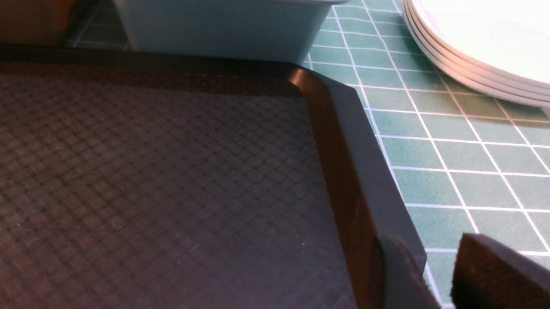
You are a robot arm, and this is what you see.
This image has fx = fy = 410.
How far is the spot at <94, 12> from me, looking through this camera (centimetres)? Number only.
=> 45.5
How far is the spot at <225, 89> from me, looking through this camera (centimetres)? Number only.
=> 37.1
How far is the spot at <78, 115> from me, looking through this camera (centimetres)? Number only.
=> 32.0
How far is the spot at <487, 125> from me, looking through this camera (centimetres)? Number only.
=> 39.5
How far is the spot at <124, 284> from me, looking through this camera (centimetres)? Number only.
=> 22.1
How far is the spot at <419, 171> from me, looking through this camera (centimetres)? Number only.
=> 33.2
